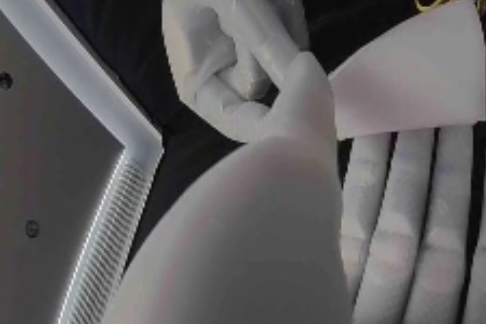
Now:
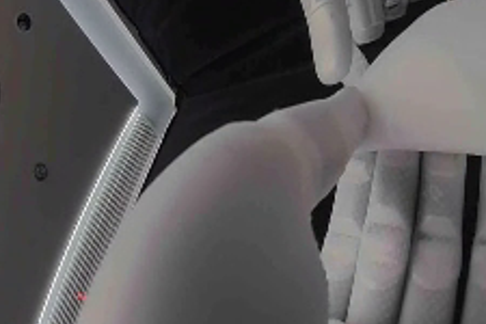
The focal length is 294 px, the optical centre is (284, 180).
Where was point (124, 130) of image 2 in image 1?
[113, 177]
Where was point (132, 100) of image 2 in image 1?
[119, 146]
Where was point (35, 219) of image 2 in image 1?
[30, 277]
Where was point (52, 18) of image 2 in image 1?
[33, 73]
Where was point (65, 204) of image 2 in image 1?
[60, 258]
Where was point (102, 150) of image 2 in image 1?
[92, 200]
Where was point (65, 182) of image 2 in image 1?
[58, 237]
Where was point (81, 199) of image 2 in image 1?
[75, 252]
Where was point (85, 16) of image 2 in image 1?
[65, 68]
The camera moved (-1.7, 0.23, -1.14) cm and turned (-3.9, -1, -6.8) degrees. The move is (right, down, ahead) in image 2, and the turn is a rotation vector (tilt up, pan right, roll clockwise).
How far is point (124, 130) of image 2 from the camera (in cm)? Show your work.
Same point in image 1: (113, 177)
Lens distortion: too large to triangulate
Estimated depth ≈ 137.6 cm
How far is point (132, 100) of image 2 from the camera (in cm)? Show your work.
Same point in image 1: (119, 146)
Lens distortion: too large to triangulate
Estimated depth ≈ 143.3 cm
